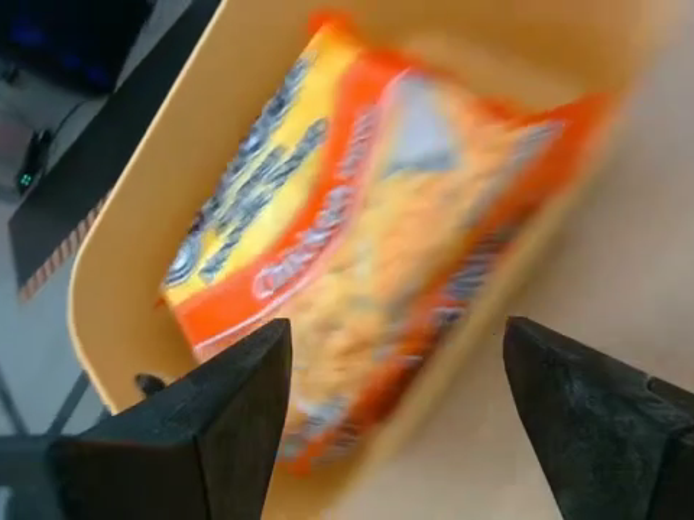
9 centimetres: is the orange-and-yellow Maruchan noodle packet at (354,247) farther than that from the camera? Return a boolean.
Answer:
true
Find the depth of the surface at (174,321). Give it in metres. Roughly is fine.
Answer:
~0.20 metres
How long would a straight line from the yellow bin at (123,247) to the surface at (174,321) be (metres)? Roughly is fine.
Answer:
~0.04 metres
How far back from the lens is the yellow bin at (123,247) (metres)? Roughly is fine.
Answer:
~0.18 metres
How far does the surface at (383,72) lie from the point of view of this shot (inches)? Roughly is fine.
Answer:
~6 inches
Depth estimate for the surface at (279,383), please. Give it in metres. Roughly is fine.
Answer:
~0.09 metres
